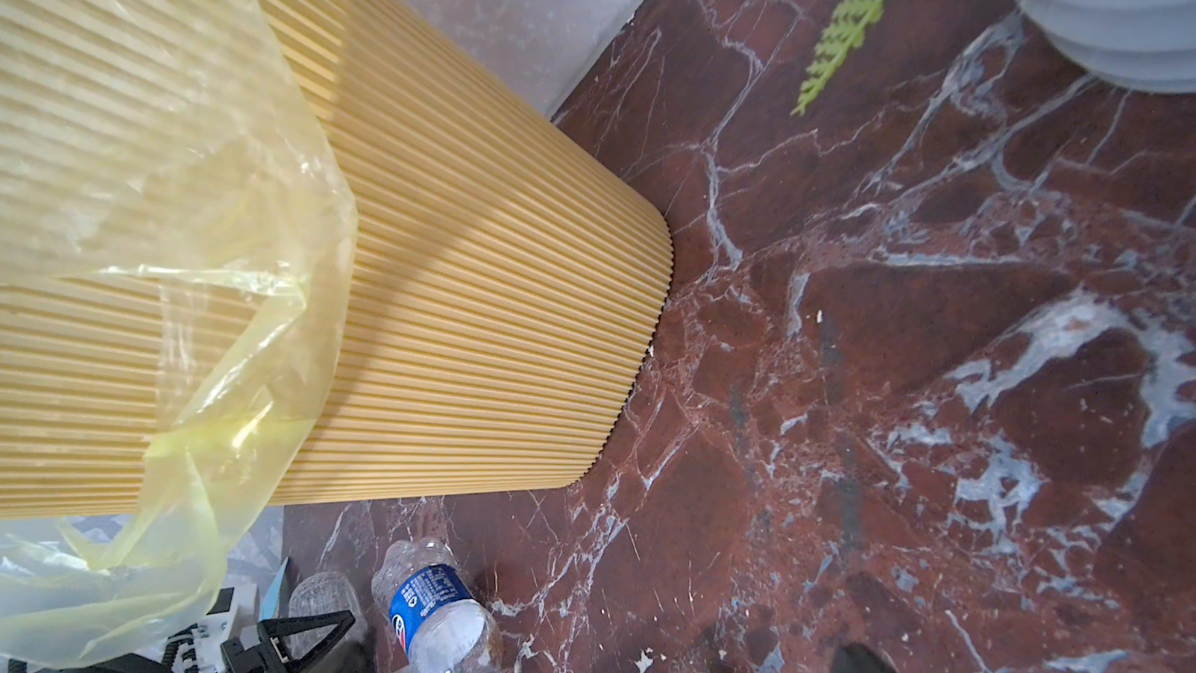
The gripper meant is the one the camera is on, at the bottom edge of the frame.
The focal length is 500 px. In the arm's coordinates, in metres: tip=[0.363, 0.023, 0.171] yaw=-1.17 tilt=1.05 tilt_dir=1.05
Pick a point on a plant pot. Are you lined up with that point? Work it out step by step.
Plant pot: pixel (1175, 19)
Going straight down, the gripper lands at: (881, 596)
Offset right in the picture ≈ 0.109 m
Offset up in the picture ≈ 0.137 m
Picture right, in the arm's axes = (cos(yaw), sin(yaw)) = (cos(-1.17), sin(-1.17)) = (0.390, -0.921)
Picture up, in the arm's axes = (-sin(yaw), cos(yaw)) = (0.921, 0.390)
Move = offset right × picture right + offset up × picture up = 0.109 × (0.390, -0.921) + 0.137 × (0.921, 0.390) = (0.169, -0.047) m
Target = tip + move = (0.363, 0.023) + (0.169, -0.047) = (0.532, -0.024) m
Length of the move = √(0.169² + (-0.047)²) = 0.175 m
Lined up (within 0.02 m)? 0.175 ≥ 0.02, so no
